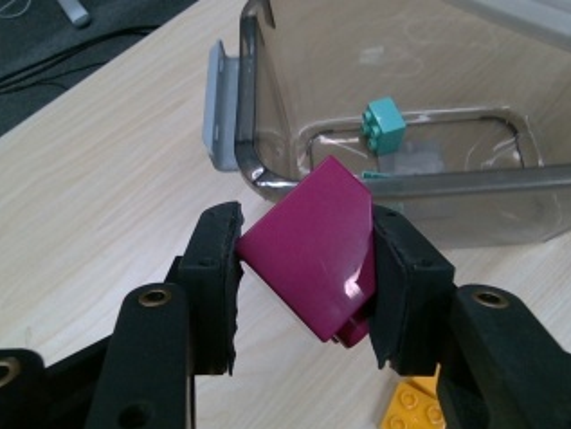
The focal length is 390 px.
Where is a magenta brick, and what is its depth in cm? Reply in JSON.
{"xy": [314, 249], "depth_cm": 9.6}
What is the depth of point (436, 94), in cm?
33.0
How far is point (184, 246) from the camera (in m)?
0.32
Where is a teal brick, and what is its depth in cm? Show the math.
Location: (382, 127)
Edge pixels: (375, 102), (392, 153)
Size in pixels = sqrt((392 - 375)^2 + (153 - 102)^2) = 54 px
Actual size: about 4.5 cm
Distance from the camera = focal length * actual size / size in pixels = 390 * 4.5 / 54 = 32.5 cm
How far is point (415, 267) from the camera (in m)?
0.07
